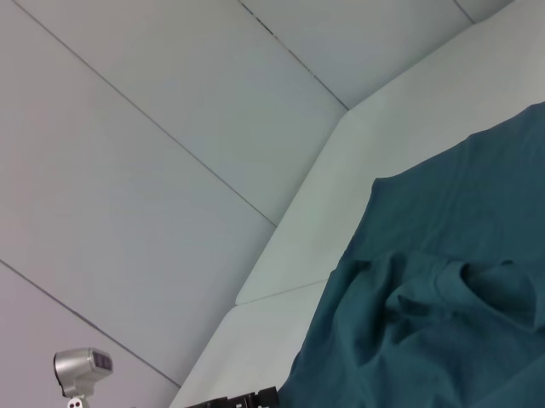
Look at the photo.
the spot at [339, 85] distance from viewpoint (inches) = 49
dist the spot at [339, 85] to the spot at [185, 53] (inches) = 15
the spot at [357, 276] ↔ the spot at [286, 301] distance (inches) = 7
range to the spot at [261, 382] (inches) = 27
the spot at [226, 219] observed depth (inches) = 42
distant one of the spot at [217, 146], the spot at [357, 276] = spot at [217, 146]
